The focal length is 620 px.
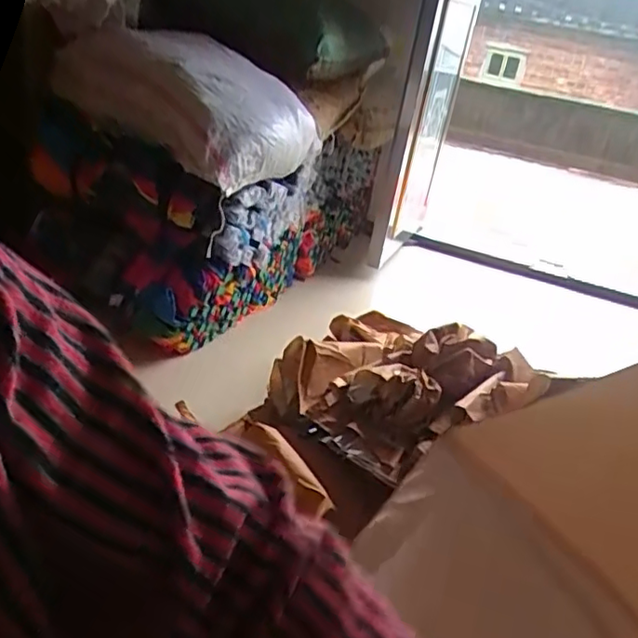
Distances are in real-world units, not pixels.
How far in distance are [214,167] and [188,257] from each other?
0.825 feet

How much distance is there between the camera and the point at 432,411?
1.086 metres

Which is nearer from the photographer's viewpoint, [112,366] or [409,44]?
[112,366]

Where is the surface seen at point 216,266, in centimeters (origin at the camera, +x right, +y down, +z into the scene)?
(-23.5, -12.0, 141.2)

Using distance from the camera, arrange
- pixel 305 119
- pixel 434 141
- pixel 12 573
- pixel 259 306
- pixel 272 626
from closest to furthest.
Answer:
pixel 12 573 < pixel 272 626 < pixel 305 119 < pixel 259 306 < pixel 434 141

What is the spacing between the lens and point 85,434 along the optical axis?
0.250 meters

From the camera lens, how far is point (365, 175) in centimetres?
209.3

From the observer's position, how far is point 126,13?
1403 mm

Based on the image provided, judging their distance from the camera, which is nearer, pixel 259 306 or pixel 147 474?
pixel 147 474

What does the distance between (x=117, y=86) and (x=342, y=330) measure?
767mm

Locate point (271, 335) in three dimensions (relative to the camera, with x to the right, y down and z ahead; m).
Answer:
(-0.140, 0.048, 1.805)

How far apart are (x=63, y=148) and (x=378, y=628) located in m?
1.298

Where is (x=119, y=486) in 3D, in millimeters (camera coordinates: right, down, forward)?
(-83, 70, 258)

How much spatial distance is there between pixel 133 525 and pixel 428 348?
0.966m

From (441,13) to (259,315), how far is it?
37.67 inches

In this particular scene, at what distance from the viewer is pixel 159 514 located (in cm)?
26.6

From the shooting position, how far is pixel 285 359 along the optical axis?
115.0 cm

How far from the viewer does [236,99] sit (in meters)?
1.327

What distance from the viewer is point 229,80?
4.443 ft

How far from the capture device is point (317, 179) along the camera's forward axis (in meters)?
1.750

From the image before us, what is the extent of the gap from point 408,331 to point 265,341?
0.475m

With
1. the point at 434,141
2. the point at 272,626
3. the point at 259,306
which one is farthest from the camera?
the point at 434,141

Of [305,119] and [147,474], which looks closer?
[147,474]
